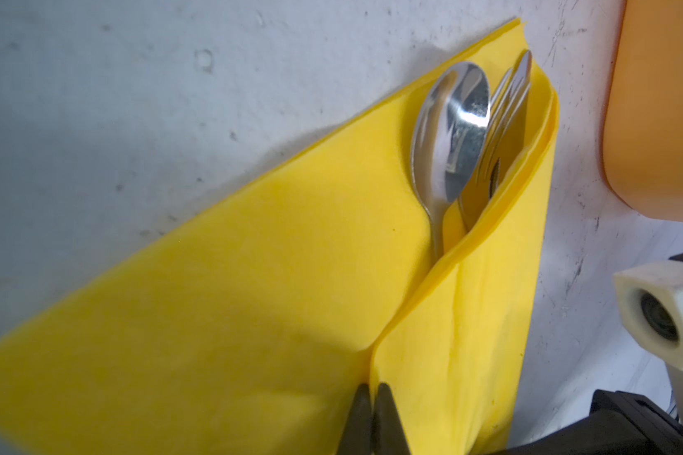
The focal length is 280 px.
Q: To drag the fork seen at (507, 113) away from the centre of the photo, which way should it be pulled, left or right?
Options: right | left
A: right
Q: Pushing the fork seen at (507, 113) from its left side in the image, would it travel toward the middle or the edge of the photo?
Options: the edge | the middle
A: the edge
